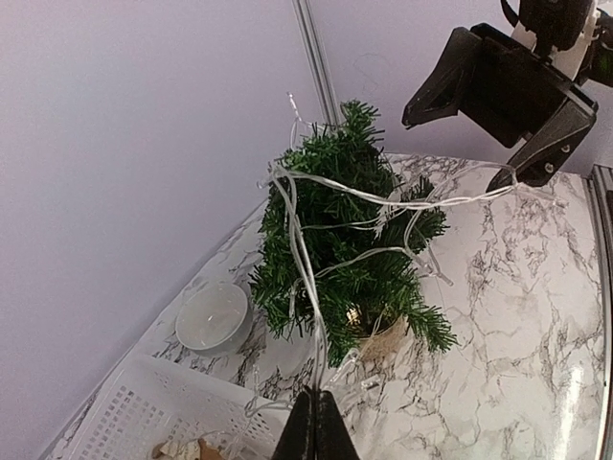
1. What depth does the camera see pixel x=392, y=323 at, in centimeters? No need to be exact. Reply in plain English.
From where the picture was taken, pixel x=392, y=323 is about 35 cm away.
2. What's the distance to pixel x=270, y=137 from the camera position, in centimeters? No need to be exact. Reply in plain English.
The depth of pixel x=270, y=137 is 74 cm.
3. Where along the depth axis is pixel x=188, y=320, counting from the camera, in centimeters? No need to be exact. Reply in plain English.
Pixel x=188, y=320 sits 45 cm from the camera.
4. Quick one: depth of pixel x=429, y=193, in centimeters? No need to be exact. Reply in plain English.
Measured from the camera, pixel x=429, y=193 is 30 cm away.
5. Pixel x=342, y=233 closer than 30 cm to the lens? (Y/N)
Y
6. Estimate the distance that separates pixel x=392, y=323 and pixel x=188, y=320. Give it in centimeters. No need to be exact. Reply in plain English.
The actual distance between pixel x=392, y=323 and pixel x=188, y=320 is close to 30 cm.
